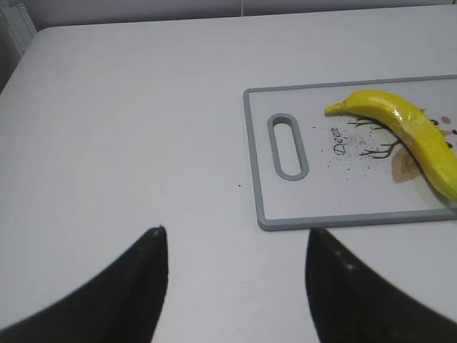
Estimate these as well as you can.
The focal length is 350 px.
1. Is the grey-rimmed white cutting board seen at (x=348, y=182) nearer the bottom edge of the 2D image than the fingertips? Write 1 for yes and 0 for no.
0
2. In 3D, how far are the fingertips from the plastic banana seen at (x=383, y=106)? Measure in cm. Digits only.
37.8
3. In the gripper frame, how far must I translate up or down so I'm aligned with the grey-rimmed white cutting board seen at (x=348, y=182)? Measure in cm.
down by 8.9
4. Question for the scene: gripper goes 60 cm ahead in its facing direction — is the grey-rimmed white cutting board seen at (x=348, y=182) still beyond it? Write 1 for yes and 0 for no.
0
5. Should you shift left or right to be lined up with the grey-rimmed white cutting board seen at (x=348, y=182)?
right
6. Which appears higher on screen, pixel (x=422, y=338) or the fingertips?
the fingertips
